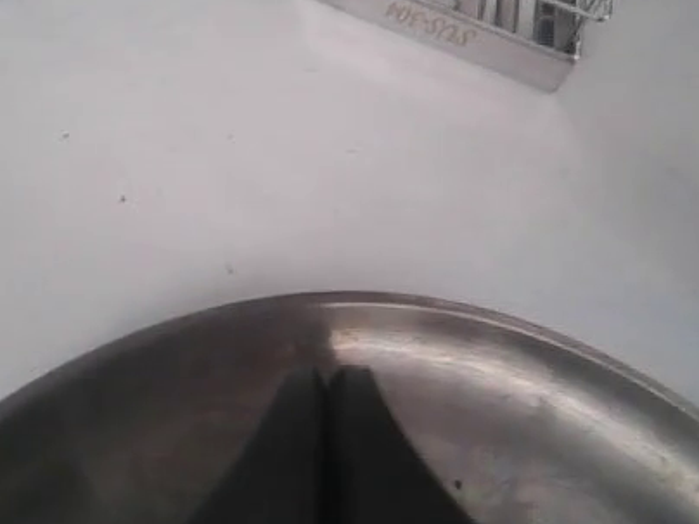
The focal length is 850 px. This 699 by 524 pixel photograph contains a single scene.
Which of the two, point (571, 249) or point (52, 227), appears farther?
point (571, 249)

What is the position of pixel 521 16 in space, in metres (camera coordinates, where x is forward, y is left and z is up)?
(0.300, -0.061, 0.087)

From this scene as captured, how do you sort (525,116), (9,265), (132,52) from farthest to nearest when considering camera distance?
1. (525,116)
2. (132,52)
3. (9,265)

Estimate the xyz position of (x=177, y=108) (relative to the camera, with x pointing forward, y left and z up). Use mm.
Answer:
(233, 48, 43)

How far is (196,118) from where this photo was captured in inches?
9.20

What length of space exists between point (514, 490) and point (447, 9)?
0.16m

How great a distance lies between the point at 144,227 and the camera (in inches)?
8.18

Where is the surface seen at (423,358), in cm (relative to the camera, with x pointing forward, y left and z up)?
(19.4, -1.6, -2.2)

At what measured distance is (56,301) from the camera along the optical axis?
189 millimetres

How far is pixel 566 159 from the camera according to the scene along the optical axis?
0.28 m

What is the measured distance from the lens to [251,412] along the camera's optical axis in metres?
0.18

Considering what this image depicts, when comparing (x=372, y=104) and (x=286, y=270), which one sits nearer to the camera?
(x=286, y=270)

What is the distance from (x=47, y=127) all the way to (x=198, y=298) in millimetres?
62

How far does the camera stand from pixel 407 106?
0.874 feet

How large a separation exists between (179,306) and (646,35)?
0.764 feet

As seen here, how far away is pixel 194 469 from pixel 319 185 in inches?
3.65

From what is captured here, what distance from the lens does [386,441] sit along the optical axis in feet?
0.31

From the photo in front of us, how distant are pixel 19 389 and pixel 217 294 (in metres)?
0.05

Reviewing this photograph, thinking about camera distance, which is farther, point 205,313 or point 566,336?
point 566,336

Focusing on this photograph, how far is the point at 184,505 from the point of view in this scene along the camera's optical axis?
16.6cm

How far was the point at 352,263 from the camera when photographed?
22.3cm

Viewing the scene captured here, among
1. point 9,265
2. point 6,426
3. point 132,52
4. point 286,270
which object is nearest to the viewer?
point 6,426

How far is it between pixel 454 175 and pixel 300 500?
0.18 m
